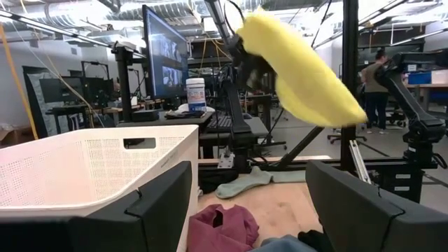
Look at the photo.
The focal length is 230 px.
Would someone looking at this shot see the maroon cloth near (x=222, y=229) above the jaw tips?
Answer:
No
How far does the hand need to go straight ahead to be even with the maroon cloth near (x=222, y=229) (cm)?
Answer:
22.9 centimetres
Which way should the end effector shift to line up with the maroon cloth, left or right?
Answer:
Left
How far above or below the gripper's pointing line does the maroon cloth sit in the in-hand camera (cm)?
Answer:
Down 26.1 centimetres
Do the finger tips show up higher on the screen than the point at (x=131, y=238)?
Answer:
Yes
